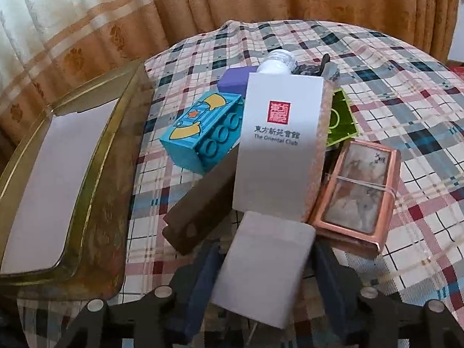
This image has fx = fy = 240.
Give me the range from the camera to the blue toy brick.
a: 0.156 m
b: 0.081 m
a: 0.156 m

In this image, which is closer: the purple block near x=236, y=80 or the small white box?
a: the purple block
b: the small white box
b: the small white box

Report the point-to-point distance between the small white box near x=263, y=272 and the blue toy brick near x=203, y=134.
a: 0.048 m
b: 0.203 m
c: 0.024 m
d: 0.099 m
d: 0.099 m

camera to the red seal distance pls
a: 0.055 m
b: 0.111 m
b: 0.111 m

